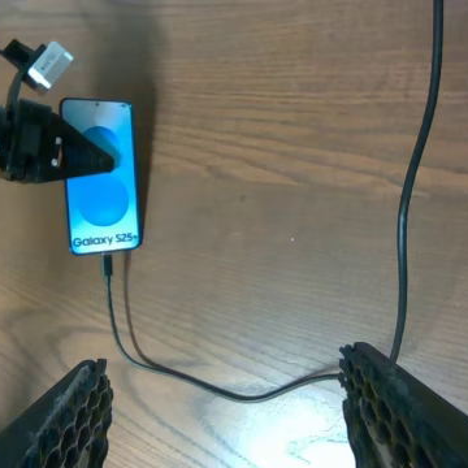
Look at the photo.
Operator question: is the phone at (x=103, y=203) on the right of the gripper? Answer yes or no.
no
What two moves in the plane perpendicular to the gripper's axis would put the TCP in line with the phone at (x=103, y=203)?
0.113 meters to the left, 0.083 meters down
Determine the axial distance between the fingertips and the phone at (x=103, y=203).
approximately 0.336 meters
